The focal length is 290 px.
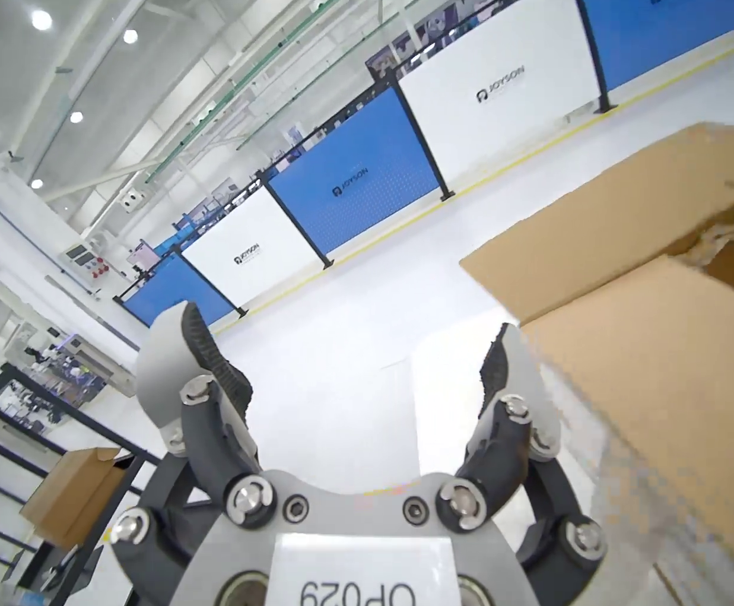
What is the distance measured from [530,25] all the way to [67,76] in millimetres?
5131

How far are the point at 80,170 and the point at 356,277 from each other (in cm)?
667.6

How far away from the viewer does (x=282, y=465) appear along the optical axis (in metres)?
1.382

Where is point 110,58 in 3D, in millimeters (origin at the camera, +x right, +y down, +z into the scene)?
(-4432, -4268, 4354)

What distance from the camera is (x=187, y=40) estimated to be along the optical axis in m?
5.477

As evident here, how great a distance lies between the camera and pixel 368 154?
258.9cm

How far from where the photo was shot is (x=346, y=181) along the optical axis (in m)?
2.727

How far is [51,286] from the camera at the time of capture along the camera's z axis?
298.6 centimetres

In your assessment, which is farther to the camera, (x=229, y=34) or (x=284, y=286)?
(x=229, y=34)

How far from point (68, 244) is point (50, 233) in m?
0.221

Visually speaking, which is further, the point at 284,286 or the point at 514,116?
the point at 284,286

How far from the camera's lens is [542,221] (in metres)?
0.288

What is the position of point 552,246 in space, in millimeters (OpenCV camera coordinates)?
(167, -51, 260)

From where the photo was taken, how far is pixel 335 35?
759.1cm

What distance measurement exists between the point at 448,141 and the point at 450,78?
1.492ft

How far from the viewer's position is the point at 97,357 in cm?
340.2

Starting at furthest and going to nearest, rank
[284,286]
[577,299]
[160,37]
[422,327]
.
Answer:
[160,37]
[284,286]
[422,327]
[577,299]

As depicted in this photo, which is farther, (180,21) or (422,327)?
(180,21)

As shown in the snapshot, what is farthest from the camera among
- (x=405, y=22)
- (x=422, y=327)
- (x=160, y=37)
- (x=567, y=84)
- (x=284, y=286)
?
(x=405, y=22)

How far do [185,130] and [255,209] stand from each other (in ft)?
23.168

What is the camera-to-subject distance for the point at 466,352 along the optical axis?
451 mm

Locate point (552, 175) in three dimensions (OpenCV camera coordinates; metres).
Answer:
(1.344, -0.925, 2.079)

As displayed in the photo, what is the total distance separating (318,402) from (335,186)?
2.058 m
